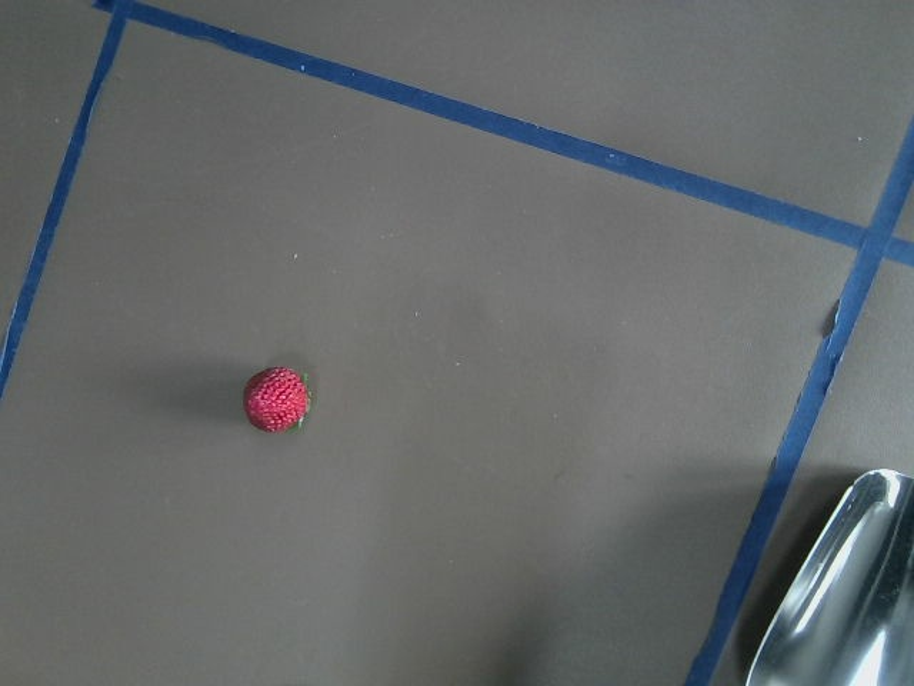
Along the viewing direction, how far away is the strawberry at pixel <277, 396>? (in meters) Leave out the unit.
0.317

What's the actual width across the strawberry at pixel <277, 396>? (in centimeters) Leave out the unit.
3.2

